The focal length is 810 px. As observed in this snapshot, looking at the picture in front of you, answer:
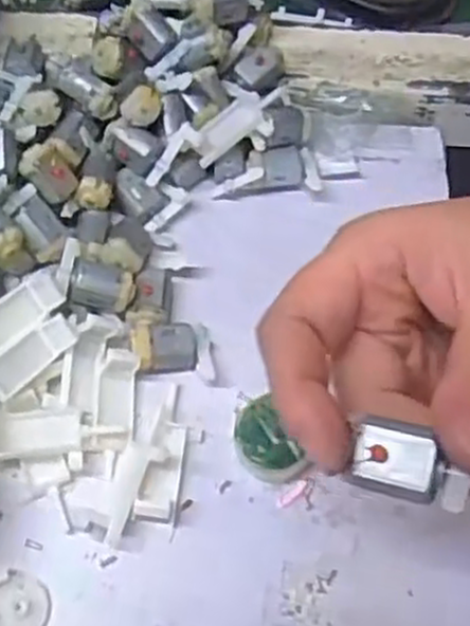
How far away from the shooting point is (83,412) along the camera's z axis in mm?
353

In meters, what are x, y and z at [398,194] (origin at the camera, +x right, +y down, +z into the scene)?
(0.084, -0.062, 0.422)

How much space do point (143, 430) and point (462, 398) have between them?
173mm

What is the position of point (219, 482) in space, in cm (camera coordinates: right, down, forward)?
(-0.7, 7.0, 35.1)

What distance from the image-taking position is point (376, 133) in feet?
1.414

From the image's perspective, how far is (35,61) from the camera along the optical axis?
40.4 centimetres

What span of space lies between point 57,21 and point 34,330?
19.3 centimetres

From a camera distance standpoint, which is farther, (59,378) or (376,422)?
(59,378)

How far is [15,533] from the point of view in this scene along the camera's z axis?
1.103 feet

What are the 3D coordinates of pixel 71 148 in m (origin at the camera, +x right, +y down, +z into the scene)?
(-0.080, -0.080, 0.387)

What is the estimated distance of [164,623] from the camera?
0.328 metres

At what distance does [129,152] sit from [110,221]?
35 mm

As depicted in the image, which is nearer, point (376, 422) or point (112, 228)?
point (376, 422)

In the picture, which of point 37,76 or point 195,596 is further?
point 37,76

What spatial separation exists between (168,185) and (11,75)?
0.099 m

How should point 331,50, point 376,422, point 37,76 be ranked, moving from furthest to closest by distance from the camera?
point 331,50 > point 37,76 > point 376,422

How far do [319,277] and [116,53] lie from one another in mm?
209

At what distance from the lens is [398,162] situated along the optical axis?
1.403ft

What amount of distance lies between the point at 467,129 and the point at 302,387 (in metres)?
0.290

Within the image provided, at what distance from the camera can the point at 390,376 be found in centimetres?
24.5

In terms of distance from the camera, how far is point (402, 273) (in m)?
0.244

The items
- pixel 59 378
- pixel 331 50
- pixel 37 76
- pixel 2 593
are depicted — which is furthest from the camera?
pixel 331 50

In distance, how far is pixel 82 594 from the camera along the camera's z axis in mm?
330
